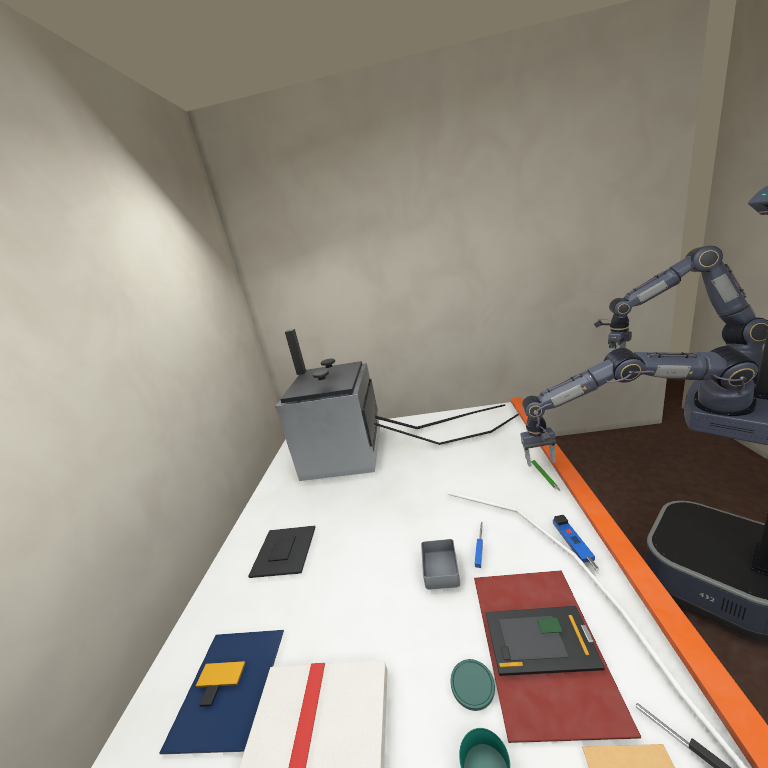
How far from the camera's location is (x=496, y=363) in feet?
9.100

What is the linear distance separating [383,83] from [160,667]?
113.60 inches

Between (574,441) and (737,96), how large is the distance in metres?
2.384

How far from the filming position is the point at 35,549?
1.081m

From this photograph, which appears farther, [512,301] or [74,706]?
[512,301]

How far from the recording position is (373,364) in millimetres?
2827

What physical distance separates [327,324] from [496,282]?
1.269 m

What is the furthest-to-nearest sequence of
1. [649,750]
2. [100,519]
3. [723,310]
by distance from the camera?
[723,310], [100,519], [649,750]

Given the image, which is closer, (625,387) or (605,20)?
(605,20)

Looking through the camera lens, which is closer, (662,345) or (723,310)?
(723,310)

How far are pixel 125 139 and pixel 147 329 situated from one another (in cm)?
91.4

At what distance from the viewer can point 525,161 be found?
2272 millimetres

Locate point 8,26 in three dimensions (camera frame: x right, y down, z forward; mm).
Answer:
(-1285, -1224, 1230)

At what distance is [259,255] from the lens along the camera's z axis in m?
2.564

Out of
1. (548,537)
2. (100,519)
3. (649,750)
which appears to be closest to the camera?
(649,750)

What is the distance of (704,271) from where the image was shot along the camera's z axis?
4.523ft

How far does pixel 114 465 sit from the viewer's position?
1387mm

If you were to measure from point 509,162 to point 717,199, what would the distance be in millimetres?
1454

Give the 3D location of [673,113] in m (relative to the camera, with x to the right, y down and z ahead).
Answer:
(1.727, -1.613, 2.144)

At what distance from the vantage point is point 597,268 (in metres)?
2.484

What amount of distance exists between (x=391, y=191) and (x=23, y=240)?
1892mm

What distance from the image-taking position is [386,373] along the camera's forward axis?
9.350ft

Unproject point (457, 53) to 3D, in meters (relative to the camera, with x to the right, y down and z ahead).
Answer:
(0.427, -1.922, 2.090)
